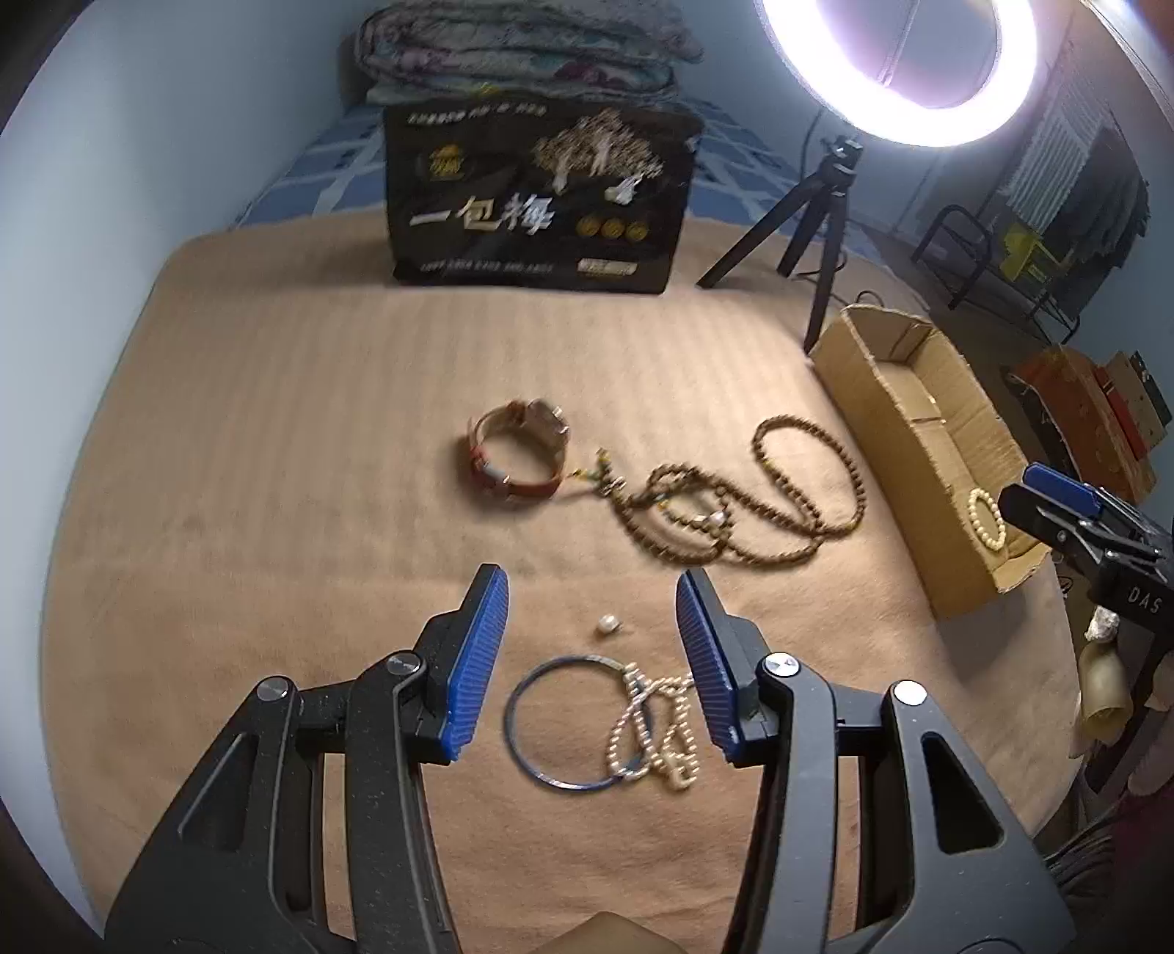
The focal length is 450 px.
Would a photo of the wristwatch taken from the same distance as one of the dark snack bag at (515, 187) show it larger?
No

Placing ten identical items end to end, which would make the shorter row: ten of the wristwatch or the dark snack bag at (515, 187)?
The wristwatch

